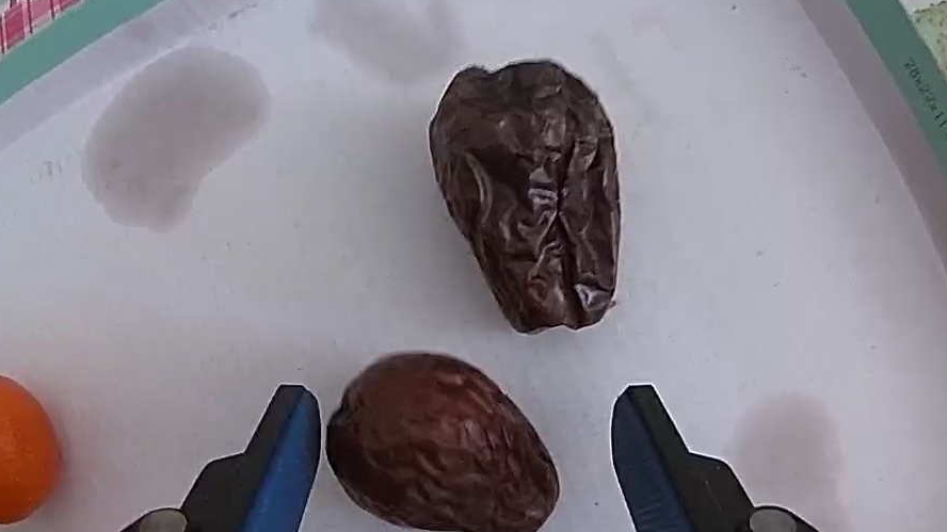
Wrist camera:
How wide is the wrinkled brown date @ (431, 445) from the gripper's point of view?
[a] 4.3 centimetres
[b] 2.2 centimetres
Answer: a
Along the viewing direction, how far away is the wrinkled brown date @ (431, 445)?
[a] 5.1 centimetres
[b] 52.3 centimetres
[c] 11.1 centimetres
[d] 24.1 centimetres
Answer: c
